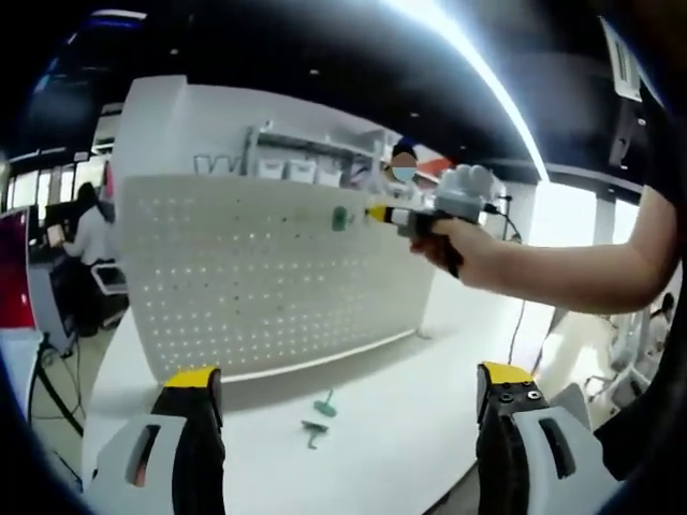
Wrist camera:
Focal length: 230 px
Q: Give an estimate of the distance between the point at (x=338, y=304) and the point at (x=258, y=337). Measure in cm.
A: approximately 17.4 cm
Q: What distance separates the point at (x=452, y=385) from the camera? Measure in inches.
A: approximately 16.4 in
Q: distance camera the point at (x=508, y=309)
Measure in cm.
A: approximately 87.9 cm
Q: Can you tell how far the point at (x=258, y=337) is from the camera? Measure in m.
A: approximately 0.376 m
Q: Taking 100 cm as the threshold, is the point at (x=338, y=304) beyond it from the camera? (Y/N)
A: N
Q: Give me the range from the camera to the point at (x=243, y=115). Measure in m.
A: approximately 2.174 m
